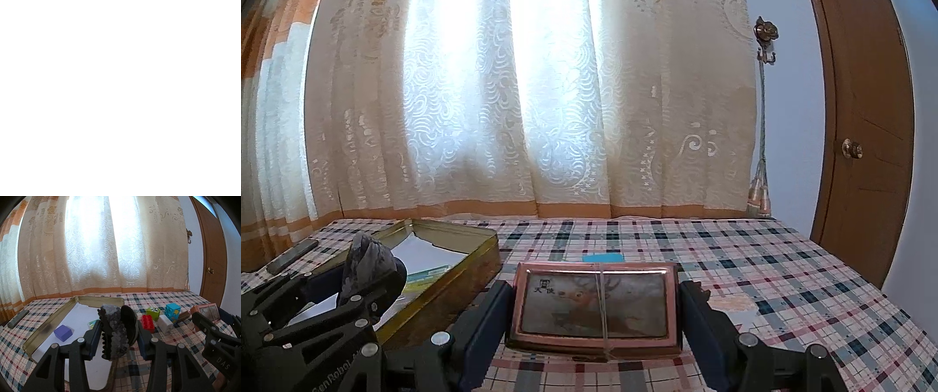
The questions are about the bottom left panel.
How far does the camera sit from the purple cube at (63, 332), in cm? 19.1
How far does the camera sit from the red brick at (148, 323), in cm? 24.0
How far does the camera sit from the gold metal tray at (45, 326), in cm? 18.2
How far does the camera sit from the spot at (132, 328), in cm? 9.4
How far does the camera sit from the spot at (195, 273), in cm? 54.5
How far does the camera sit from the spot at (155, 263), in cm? 45.0
